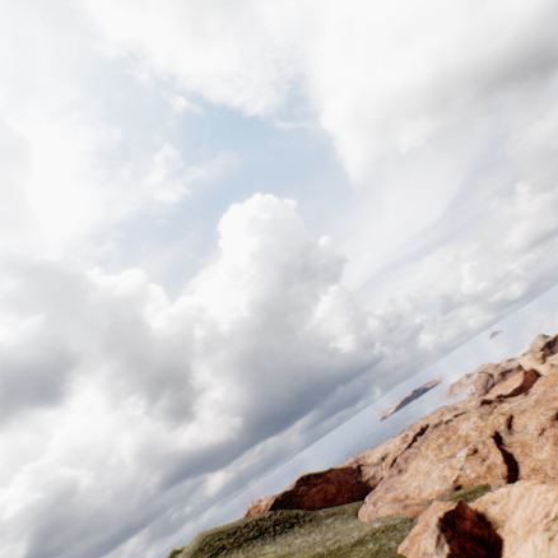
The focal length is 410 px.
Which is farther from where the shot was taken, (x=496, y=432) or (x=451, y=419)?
(x=451, y=419)

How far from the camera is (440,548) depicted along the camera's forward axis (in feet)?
77.4

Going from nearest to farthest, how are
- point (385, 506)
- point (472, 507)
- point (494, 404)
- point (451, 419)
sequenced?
point (472, 507) → point (385, 506) → point (494, 404) → point (451, 419)

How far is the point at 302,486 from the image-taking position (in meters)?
69.9

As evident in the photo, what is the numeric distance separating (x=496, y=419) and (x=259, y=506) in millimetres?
43108

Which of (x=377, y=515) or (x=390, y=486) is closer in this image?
(x=377, y=515)

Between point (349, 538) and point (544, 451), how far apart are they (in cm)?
2141

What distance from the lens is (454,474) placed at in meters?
44.8

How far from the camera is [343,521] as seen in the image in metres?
49.4

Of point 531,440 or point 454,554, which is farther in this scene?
point 531,440

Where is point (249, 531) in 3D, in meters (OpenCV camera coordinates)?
(-3.76, 34.66, 54.20)

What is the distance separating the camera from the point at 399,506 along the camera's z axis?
4248 centimetres

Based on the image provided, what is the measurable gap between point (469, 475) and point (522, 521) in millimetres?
19478

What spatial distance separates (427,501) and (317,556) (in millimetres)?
14245

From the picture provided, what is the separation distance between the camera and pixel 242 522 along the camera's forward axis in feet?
195

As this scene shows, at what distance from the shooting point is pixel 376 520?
136 feet

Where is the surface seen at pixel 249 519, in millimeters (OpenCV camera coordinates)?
(-4340, 38110, 62852)

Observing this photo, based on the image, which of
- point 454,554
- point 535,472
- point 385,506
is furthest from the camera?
point 385,506

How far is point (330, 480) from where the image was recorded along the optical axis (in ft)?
236

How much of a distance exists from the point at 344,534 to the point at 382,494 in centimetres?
1259

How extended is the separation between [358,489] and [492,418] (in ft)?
103

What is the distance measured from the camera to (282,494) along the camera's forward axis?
67460mm

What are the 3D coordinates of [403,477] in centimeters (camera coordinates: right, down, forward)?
(1779, 2828, 5435)
